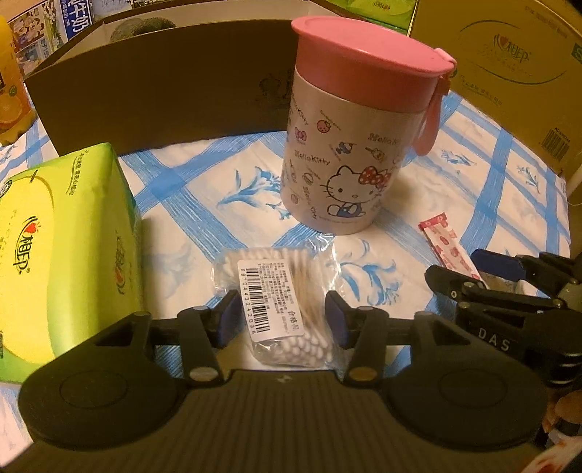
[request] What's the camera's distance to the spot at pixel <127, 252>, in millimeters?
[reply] 141 millimeters.
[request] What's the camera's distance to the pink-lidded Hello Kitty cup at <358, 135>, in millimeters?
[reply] 132 millimeters.
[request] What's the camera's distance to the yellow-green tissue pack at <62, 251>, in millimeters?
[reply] 88 millimeters.
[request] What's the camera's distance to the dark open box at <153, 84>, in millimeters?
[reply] 184 millimeters.
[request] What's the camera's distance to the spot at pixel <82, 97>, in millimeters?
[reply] 166 millimeters.
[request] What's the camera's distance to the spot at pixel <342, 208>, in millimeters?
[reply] 178 millimeters.
